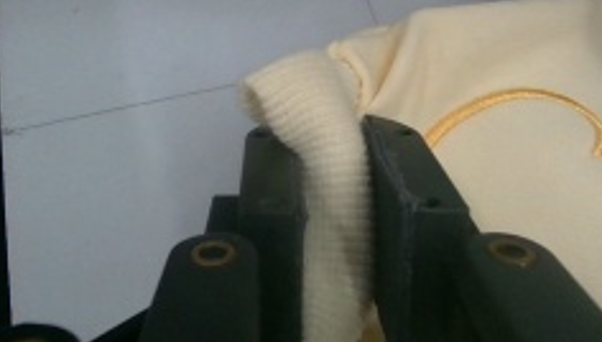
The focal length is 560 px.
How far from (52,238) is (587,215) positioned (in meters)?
0.120

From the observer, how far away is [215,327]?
0.190 ft

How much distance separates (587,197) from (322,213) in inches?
2.22

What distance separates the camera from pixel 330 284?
0.089 metres

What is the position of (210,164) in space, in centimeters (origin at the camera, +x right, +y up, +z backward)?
(-2.4, 0.2, -14.5)

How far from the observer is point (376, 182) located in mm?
90

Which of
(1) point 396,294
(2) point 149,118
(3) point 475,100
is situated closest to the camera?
(1) point 396,294

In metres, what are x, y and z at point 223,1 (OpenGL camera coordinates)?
(-0.023, 0.050, -0.161)

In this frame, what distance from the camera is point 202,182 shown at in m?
0.143

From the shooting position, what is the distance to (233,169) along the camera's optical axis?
0.144 metres

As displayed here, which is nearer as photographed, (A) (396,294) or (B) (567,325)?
(B) (567,325)

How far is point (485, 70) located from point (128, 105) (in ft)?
0.302

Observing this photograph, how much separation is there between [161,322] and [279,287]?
0.071 ft

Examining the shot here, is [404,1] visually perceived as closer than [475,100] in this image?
No

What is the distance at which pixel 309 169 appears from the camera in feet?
0.306

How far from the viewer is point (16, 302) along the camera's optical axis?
13.0 centimetres

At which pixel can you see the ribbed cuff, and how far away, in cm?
[325,197], 9.2 cm

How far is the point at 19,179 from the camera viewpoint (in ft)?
0.459
